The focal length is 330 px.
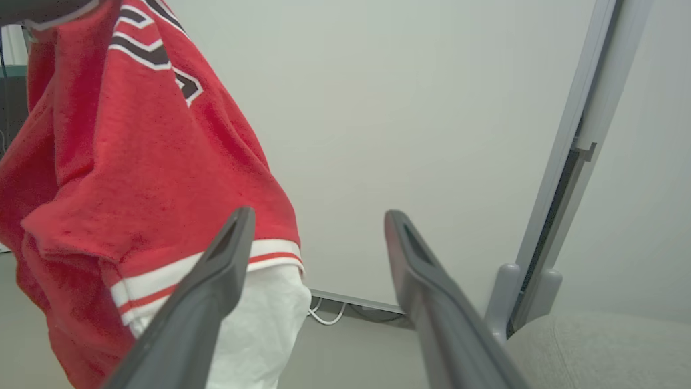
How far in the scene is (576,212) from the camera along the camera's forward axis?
63.4 centimetres

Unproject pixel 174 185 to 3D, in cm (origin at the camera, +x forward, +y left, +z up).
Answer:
(13.7, 7.5, 0.4)

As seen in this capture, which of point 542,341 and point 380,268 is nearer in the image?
point 542,341

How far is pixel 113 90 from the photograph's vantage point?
0.394 feet

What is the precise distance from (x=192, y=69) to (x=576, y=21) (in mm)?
612

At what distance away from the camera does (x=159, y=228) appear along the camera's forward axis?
13.2 centimetres

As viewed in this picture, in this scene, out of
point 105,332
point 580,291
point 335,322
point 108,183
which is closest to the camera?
point 108,183

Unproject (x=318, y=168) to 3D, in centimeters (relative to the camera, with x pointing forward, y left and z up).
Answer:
(68.9, 5.9, 5.6)

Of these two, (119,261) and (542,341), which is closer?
(119,261)

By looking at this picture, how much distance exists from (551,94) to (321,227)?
0.499 meters

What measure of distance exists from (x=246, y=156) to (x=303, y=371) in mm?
650

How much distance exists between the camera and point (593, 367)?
0.327m

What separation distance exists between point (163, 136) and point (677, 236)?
84.6 centimetres

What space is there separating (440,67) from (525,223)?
34.2cm

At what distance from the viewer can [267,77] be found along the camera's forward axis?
64.0cm

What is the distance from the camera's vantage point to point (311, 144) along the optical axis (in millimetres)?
673

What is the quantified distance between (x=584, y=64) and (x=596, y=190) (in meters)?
0.225

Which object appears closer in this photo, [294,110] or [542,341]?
[542,341]

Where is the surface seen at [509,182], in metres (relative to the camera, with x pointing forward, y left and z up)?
(0.635, -0.308, 0.023)

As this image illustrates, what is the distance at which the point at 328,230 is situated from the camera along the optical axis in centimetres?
73.8

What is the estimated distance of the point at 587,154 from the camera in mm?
596

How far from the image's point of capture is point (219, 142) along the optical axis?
6.32 inches

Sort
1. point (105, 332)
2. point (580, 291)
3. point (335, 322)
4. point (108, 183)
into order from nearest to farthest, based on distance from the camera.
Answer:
point (108, 183)
point (105, 332)
point (580, 291)
point (335, 322)
